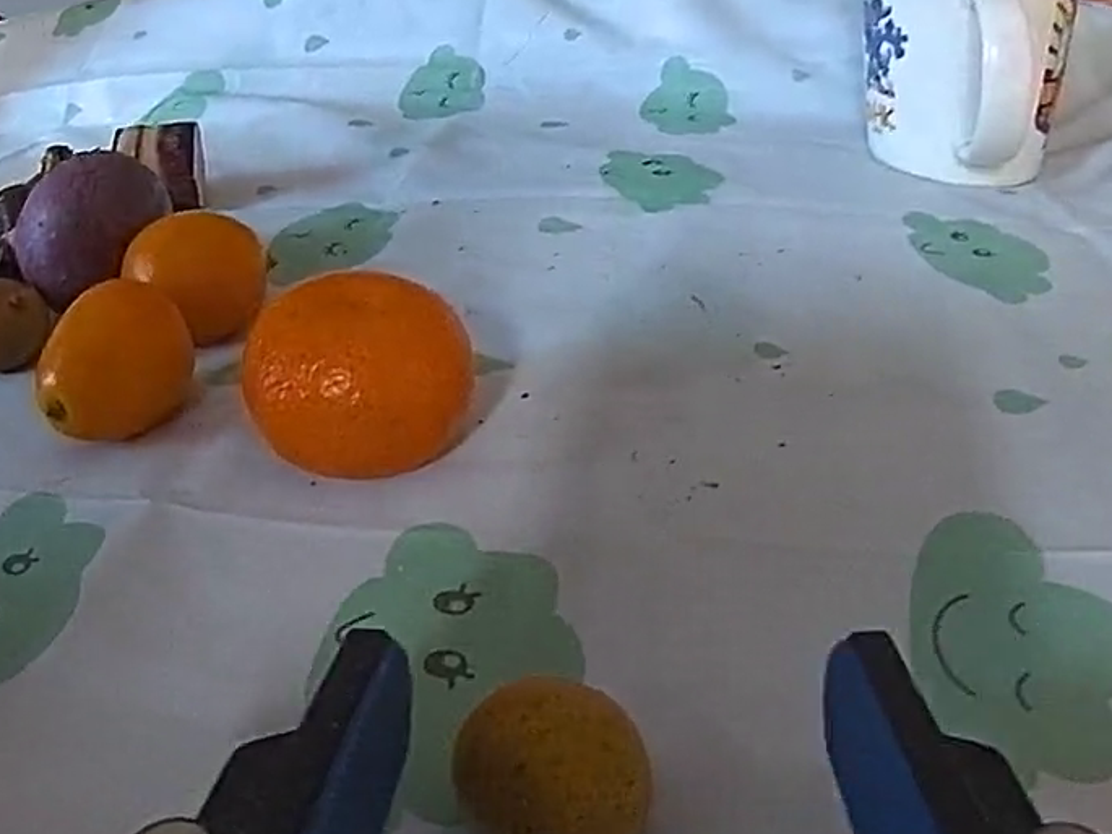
Suppose the left side of the image were blacked out. Would the big orange at column 359, row 365 be hidden?
yes

Would the small yellow-brown fruit at column 549, row 753 need a longer hook than the big orange at column 359, row 365 to pull it in to the camera?
no

If a robot misplaced the purple fruit at column 90, row 205 onto the big orange at column 359, row 365's location, which direction in the image fixes it, left or right?
left

Which side of the frame, left or right, would you cut away to lose the small yellow-brown fruit at column 549, row 753 while keeping the purple fruit at column 90, row 205?
right

Would the big orange at column 359, row 365 have a smaller row number than the small yellow-brown fruit at column 549, row 753 in an image array where row 0 is the top?
yes

